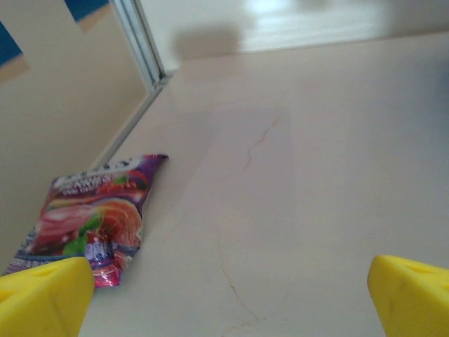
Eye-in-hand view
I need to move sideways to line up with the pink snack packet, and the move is 111 millimetres left.
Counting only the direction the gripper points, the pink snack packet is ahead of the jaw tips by 114 millimetres.
